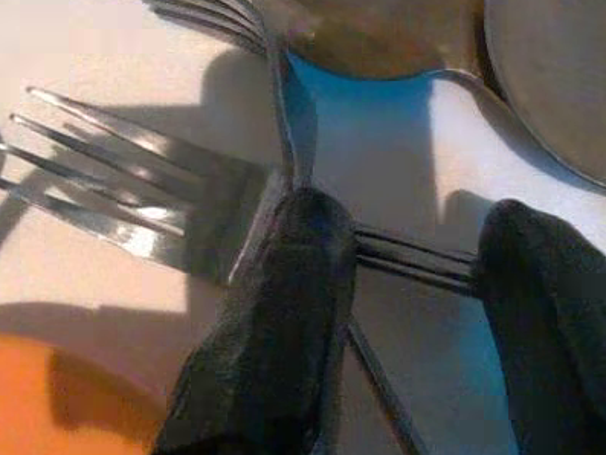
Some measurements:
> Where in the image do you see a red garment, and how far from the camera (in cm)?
I'd need a view that shows the red garment, and this one doesn't.
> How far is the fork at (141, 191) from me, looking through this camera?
About 13.8 centimetres.
